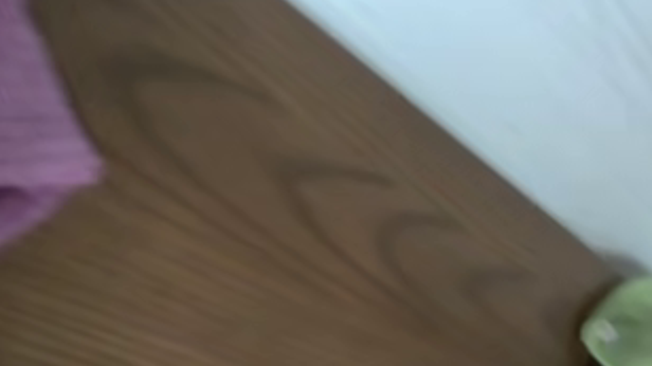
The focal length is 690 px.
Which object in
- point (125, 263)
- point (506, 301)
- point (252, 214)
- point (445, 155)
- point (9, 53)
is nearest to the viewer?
point (9, 53)

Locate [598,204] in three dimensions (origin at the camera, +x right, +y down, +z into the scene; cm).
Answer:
(26.8, 2.1, 65.1)

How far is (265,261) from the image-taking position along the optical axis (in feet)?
1.312

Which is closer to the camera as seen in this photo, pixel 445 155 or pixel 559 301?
pixel 445 155

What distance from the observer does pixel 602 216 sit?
2.206ft

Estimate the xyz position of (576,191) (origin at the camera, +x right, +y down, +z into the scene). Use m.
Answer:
(0.240, 0.008, 0.633)

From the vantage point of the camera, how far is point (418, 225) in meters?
0.501

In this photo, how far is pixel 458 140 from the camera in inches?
21.84

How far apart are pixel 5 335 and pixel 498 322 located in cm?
38.6

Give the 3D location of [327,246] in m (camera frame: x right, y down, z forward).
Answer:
(0.002, 0.040, 0.435)

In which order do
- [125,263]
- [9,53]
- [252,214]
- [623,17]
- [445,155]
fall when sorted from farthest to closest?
[445,155] > [623,17] > [252,214] > [125,263] > [9,53]

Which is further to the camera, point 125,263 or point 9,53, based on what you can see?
point 125,263

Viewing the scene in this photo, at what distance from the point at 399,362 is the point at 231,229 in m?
0.164

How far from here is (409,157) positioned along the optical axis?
505 millimetres

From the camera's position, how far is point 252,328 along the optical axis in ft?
1.268

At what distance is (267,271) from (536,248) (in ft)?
1.054

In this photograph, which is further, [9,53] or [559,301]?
[559,301]

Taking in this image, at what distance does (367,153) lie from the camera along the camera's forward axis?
0.473 metres

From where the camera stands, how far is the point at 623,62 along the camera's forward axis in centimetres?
46.9

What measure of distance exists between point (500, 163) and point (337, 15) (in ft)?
0.694

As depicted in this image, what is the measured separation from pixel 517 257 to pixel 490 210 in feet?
0.188

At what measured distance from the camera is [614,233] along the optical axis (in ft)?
2.299

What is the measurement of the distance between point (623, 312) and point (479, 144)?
27.7 centimetres
